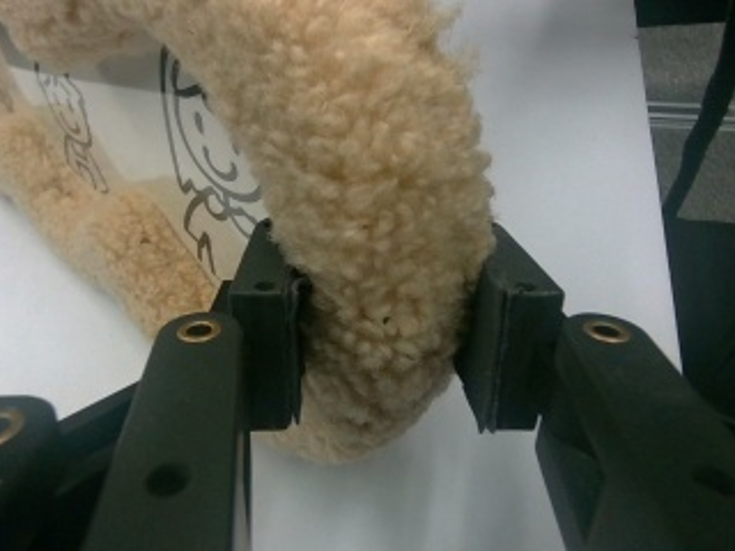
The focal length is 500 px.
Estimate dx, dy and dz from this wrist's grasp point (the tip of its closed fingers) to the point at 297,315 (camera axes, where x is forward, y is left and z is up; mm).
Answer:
(-23, 11, -11)

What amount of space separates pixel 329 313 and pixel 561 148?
0.508ft

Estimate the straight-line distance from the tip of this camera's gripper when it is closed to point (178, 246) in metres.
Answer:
0.078

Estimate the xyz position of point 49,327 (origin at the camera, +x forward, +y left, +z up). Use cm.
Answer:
(17.9, 11.9, -1.9)

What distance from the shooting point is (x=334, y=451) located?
0.103 metres

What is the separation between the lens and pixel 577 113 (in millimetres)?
215

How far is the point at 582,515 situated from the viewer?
0.221ft

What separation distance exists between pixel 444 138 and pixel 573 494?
0.055 m

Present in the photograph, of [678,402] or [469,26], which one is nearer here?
[678,402]

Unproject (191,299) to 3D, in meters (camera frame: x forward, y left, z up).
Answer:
(0.159, 0.057, -0.008)

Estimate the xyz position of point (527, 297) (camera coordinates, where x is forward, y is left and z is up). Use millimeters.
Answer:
(79, -25, -3)

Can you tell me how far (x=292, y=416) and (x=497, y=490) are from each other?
0.071 meters

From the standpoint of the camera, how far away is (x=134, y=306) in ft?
0.537

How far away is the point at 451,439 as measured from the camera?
138 millimetres

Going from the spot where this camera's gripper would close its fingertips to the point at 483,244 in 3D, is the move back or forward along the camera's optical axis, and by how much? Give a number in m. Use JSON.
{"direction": "back", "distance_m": 0.019}

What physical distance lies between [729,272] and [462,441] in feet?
0.649

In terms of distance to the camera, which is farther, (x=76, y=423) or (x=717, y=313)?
(x=717, y=313)

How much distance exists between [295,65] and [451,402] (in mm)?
103

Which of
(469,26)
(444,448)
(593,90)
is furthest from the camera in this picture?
(469,26)

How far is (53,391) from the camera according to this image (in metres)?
0.162

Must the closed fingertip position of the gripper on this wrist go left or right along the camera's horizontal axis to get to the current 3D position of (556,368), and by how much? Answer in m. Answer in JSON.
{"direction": "right", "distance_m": 0.029}

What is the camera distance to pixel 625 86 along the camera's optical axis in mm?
223

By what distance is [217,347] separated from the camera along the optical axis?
0.069 meters

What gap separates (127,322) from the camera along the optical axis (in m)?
0.176

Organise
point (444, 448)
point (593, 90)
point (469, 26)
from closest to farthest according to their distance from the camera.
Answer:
1. point (444, 448)
2. point (593, 90)
3. point (469, 26)

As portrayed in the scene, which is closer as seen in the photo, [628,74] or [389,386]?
[389,386]
